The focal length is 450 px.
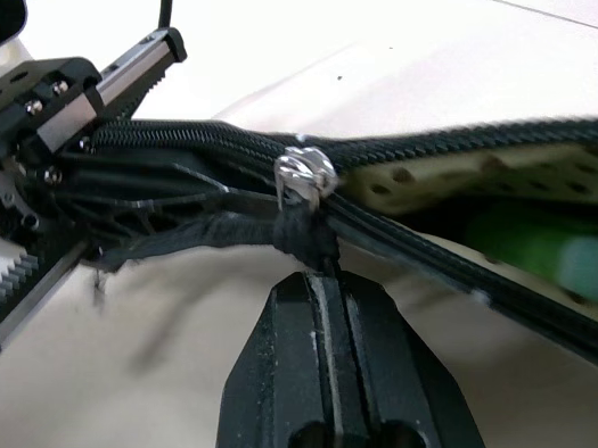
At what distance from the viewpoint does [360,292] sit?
0.079m

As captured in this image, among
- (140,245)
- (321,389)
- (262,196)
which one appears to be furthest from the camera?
(140,245)

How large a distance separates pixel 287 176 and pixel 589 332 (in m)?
0.054

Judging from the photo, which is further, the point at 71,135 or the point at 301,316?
the point at 71,135

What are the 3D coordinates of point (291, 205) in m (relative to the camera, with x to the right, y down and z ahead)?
(-0.001, -0.003, 0.083)

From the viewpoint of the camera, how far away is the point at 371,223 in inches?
3.11

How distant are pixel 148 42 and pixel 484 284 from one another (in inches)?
5.12

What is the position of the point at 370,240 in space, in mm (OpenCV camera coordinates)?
(12, 3, 79)

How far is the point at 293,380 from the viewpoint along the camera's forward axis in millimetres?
61

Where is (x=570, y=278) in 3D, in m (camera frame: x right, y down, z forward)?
(0.048, 0.010, 0.081)

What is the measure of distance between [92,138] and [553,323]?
0.376 ft

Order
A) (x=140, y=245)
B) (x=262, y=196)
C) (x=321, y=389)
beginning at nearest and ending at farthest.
(x=321, y=389)
(x=262, y=196)
(x=140, y=245)

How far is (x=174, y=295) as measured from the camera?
0.185m

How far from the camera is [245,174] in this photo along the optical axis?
91 millimetres

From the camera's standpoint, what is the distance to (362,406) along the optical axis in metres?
0.060

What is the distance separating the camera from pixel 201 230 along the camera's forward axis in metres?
0.106

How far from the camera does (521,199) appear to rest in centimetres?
8.3

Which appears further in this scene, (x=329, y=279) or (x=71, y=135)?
(x=71, y=135)

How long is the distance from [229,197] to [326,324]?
0.035 metres

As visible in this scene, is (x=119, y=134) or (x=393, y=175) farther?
(x=119, y=134)

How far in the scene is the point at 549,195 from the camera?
0.082 metres

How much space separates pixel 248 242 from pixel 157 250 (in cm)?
4.4
